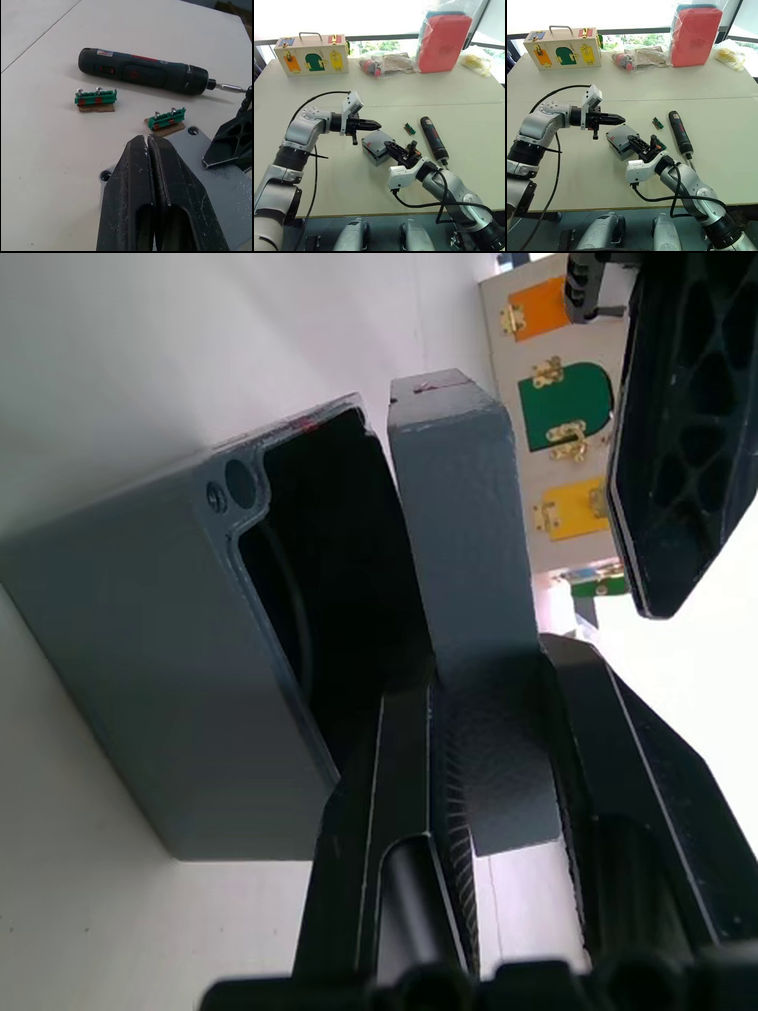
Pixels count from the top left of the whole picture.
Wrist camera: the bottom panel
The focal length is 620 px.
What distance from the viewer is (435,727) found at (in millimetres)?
79

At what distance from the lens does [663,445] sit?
5.08 inches

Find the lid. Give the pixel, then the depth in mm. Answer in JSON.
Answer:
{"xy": [467, 567], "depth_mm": 84}

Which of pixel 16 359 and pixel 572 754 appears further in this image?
pixel 16 359

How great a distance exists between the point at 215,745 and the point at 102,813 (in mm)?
26

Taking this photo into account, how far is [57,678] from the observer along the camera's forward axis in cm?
10.7

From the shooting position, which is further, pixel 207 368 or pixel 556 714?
pixel 207 368

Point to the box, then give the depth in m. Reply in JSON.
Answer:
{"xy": [158, 665], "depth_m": 0.100}

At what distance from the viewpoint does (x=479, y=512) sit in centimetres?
8.1

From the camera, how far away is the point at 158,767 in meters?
0.111

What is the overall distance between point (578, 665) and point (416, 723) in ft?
0.075

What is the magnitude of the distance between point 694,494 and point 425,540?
3.12 inches

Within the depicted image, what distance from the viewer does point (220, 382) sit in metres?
0.171

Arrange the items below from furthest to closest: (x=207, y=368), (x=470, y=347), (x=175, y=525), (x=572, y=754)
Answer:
(x=470, y=347), (x=207, y=368), (x=175, y=525), (x=572, y=754)

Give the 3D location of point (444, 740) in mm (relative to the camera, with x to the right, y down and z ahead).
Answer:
(9, 14, 79)

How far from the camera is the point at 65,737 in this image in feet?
0.350

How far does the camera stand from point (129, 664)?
0.102 metres

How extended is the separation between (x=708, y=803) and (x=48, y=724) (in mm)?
98

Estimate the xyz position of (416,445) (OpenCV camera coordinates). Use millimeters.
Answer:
(5, -24, 79)
